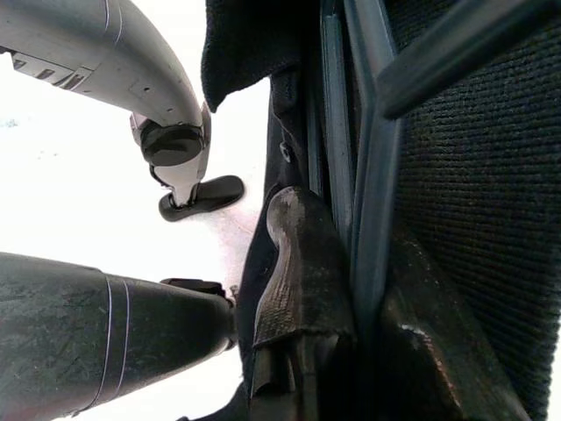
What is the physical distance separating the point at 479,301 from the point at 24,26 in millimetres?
290

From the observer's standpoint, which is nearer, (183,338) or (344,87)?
(344,87)

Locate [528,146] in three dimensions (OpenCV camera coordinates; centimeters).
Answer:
(4.7, -1.2, 6.7)

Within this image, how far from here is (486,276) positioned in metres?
0.072

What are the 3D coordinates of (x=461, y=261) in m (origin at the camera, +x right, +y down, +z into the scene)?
(0.040, 0.012, 0.077)

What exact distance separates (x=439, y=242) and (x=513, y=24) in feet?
0.160

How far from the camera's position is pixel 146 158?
1.362 feet

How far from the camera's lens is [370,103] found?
0.058 m

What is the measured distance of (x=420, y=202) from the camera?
0.088 metres

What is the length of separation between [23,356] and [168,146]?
283 millimetres

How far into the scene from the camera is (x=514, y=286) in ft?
0.221

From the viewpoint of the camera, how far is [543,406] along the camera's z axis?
0.063 m

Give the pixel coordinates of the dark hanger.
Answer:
[364,175]

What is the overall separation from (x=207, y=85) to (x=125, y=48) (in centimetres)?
21.7

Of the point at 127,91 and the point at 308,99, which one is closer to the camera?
the point at 308,99

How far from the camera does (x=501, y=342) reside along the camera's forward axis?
0.226 feet

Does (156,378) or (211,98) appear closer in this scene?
(211,98)

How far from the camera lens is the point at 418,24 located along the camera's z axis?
0.082 m
